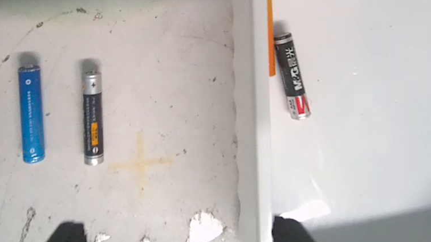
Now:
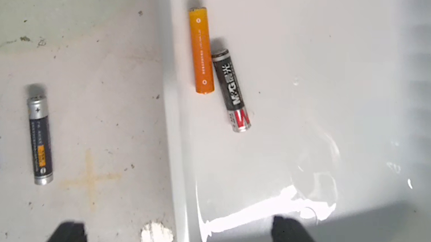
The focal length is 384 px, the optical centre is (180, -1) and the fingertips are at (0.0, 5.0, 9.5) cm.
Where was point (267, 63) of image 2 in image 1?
[327, 50]
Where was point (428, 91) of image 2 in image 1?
out of view
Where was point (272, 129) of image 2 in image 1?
[330, 119]
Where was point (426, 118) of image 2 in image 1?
out of view
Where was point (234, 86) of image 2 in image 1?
[296, 71]
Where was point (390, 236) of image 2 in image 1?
out of view
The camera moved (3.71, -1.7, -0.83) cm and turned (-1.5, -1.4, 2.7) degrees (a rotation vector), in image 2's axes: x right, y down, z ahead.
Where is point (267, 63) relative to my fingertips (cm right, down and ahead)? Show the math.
Match in image 1: (327, 50)
Lens distortion: small
With the camera's turn undone = (327, 50) rotated by (1.5, 1.4, -2.7) degrees = (339, 33)
Disparity in x = 339 - 267 = 72 px
Pixels from centre = 339 - 180 = 159 px
Depth = (focal length · move right - pixels from centre · move ahead) / disparity = (384 · 3.71 - 159 · (-0.83)) / 72 = (1424.64 - (-131.97)) / 72 = 1556.61 / 72 = 21.6 cm
Right of the camera ≈ 4.8 cm
Down from the camera ≈ 3.4 cm
Offset = (right, down, depth) - fingertips = (4.8, 3.4, 21.6) - (0.0, 5.0, 9.5) = (4.8, -1.6, 12.1) cm
Would the fingertips close on that exact spot? no
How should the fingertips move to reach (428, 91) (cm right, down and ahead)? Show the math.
Match in image 1: out of view, so can't triangulate
Depth ≈ 22.1 cm
Right of the camera ≈ 14.3 cm
Down from the camera ≈ 4.9 cm
Offset = (right, down, depth) - fingertips = (14.3, 4.9, 22.1) - (0.0, 5.0, 9.5) = (14.3, -0.1, 12.6) cm
Would the fingertips close on that exact spot? no
